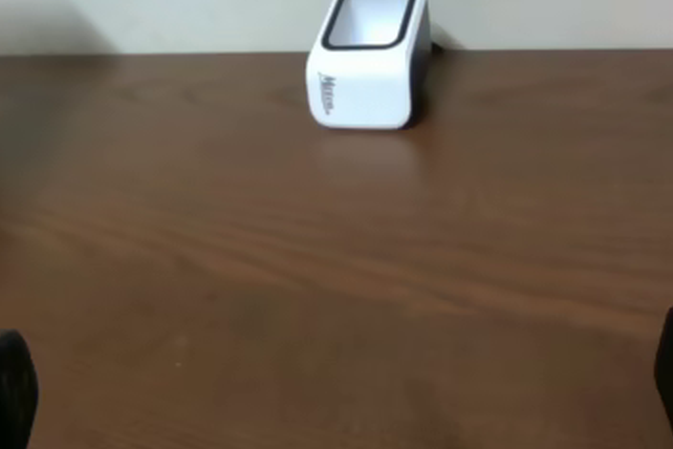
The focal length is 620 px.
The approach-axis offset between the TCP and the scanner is 39.7 cm.
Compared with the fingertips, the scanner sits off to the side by 2.6 cm right.
